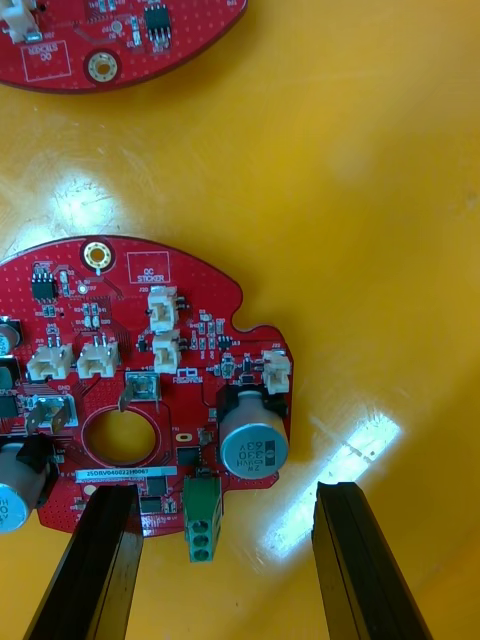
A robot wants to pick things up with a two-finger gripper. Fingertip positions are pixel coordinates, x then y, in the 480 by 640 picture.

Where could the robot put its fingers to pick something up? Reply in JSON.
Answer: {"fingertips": [[123, 419], [381, 400]]}

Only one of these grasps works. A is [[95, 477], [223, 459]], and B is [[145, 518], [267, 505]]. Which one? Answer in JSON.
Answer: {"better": "B", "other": "slips"}

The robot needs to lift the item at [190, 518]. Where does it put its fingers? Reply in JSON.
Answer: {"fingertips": [[148, 511], [262, 503]]}

